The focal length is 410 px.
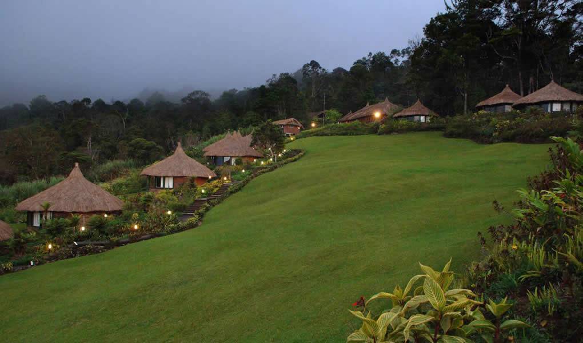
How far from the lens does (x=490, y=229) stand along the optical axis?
22.8ft

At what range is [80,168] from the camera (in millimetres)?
46969

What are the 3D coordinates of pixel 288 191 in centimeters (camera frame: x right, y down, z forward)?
(-13, 105, 2100)

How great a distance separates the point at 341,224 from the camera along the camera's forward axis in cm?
1302

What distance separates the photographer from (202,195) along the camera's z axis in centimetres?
2556

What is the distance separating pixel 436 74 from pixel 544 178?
41550mm

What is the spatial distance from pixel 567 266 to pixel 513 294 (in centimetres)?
62

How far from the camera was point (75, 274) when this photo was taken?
41.6 ft

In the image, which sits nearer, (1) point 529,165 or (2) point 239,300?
(2) point 239,300

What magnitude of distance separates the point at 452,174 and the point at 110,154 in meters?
53.0

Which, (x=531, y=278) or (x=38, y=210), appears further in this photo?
(x=38, y=210)

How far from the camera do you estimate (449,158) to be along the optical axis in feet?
78.2

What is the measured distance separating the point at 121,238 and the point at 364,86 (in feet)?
214

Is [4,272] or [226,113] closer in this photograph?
[4,272]

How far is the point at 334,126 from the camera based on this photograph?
47.2m

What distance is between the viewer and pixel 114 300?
9.55 meters

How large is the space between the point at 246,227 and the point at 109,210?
40.5 feet

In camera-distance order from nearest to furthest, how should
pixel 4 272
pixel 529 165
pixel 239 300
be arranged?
pixel 239 300, pixel 4 272, pixel 529 165

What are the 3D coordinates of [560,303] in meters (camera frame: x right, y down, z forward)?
(2.55, 1.25, 3.84)

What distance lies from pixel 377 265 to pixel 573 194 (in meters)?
4.27

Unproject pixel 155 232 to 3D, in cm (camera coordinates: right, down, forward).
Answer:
(-590, 267, 1766)

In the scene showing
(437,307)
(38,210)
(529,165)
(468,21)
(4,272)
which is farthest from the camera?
(468,21)

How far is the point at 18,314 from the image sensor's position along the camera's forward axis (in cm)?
988
